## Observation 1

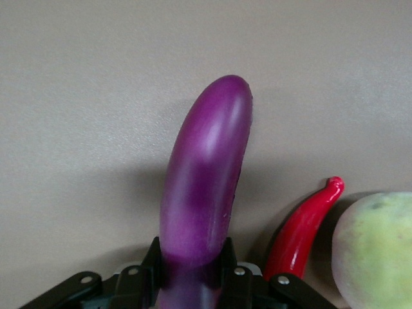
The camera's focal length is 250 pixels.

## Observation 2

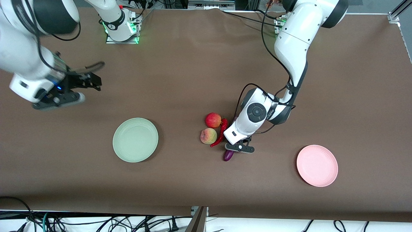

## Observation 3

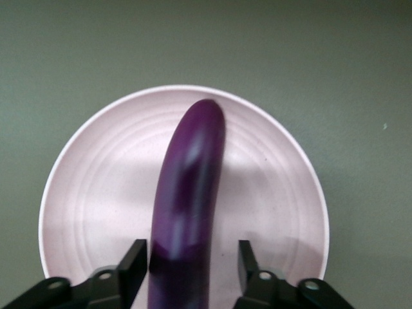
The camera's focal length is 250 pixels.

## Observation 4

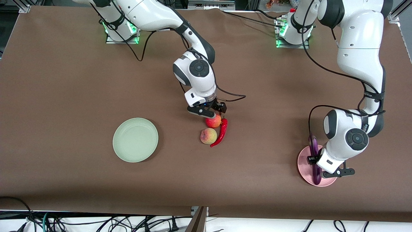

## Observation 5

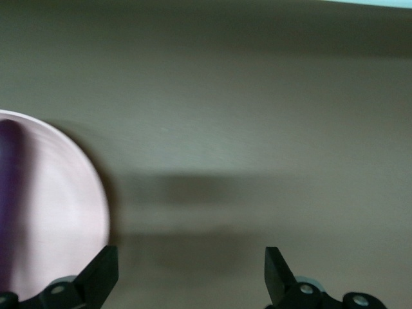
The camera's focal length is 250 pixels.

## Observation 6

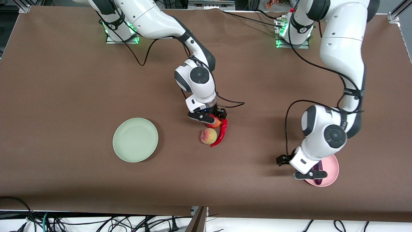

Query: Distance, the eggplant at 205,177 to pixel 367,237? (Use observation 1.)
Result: Around 3.8in, point to point.
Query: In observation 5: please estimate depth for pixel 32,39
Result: Its depth is about 9.3in.
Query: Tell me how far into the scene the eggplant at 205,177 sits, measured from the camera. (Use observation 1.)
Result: Its depth is about 4.3in.
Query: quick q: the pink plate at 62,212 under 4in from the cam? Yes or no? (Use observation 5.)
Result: no
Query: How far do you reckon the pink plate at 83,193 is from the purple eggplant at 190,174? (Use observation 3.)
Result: approx 3.5in
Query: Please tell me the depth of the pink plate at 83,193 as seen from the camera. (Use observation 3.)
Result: Maybe 7.2in.
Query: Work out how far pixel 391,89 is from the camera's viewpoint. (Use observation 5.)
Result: That's 10.1in.
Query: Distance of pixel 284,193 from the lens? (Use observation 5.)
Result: It's roughly 9.7in from the lens.
